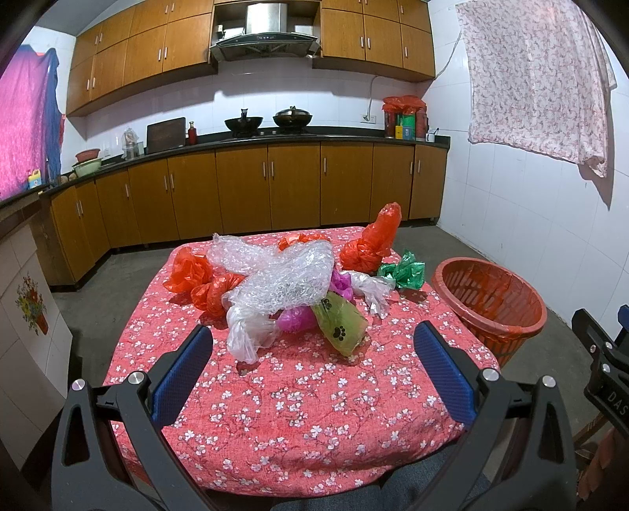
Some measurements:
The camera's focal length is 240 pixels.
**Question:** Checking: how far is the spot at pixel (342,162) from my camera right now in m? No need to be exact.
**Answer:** About 1.68 meters

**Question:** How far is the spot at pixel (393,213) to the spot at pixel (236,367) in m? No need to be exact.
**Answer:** About 0.33 meters

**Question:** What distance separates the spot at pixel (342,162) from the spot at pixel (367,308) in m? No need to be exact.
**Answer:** About 1.53 meters

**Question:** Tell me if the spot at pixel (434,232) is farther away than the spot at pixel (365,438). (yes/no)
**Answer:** Yes

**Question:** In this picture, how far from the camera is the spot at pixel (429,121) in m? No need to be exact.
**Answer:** About 1.89 meters

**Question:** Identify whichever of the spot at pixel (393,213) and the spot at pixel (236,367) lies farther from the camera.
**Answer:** The spot at pixel (393,213)

